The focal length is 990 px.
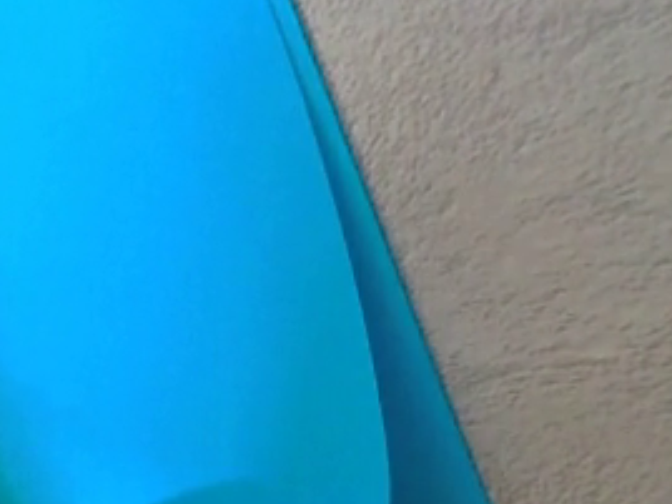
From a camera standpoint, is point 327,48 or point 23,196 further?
point 23,196

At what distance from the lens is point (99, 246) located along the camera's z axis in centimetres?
10.1

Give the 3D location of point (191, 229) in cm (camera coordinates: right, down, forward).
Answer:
(-1.4, -0.2, 9.3)

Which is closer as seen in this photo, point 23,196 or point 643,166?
point 643,166

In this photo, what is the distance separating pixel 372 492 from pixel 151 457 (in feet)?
0.097

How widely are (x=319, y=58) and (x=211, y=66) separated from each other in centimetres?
1.1

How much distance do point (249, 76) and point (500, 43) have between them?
0.022m

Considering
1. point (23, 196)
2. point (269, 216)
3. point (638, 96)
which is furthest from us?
point (23, 196)

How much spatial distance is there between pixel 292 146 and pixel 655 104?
1.14 inches

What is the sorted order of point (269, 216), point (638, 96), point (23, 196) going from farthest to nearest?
point (23, 196) → point (269, 216) → point (638, 96)

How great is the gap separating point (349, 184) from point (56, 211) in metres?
0.039

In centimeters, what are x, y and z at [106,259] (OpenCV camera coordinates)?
(-2.4, 0.1, 10.1)

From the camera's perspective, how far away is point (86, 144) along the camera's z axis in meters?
0.098

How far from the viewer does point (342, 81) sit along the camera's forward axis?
7.9 centimetres

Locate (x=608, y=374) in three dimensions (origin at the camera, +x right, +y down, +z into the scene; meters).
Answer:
(0.019, 0.009, 0.072)

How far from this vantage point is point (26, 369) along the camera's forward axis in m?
0.116

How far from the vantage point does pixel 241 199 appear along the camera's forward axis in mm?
88

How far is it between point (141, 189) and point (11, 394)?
0.041m

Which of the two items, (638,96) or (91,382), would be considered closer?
(638,96)

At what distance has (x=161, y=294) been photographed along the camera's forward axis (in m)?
0.098

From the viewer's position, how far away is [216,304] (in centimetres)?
9.3

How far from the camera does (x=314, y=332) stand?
0.285 ft

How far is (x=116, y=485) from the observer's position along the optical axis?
11.1 centimetres
